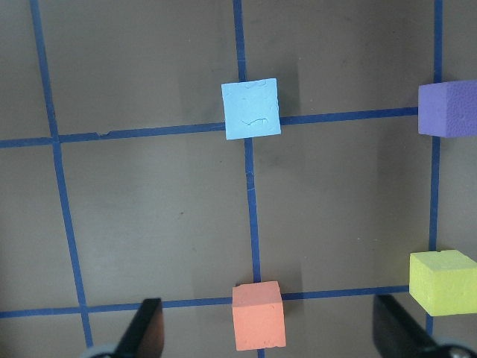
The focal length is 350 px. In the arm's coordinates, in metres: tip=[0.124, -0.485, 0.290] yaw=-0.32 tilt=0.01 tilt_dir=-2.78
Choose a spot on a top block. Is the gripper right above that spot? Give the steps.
Top block: at (448, 104)
Where the gripper would land: (252, 196)
Error right in the picture ≈ 0.208 m
Error up in the picture ≈ 0.107 m
Picture right, in the arm's axes = (cos(yaw), sin(yaw)) = (cos(-0.32), sin(-0.32)) = (0.949, -0.315)
Picture up, in the arm's axes = (-sin(yaw), cos(yaw)) = (0.315, 0.949)
Move = error right · picture right + error up · picture up = 0.208 · (0.949, -0.315) + 0.107 · (0.315, 0.949) = (0.231, 0.036) m
Target = tip + move = (0.124, -0.485) + (0.231, 0.036) = (0.355, -0.449) m
Length of the move = √(0.231² + 0.036²) = 0.234 m
Lined up (within 0.02 m)? 0.234 ≥ 0.02, so no
